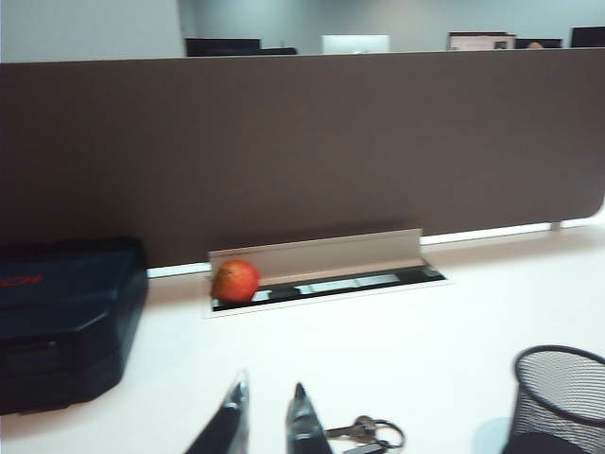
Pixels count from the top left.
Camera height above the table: 32.8 cm
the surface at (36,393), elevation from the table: 2.4 cm
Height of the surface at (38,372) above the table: 5.0 cm
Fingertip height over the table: 26.0 cm
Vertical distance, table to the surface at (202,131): 24.5 cm
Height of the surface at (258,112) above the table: 26.9 cm
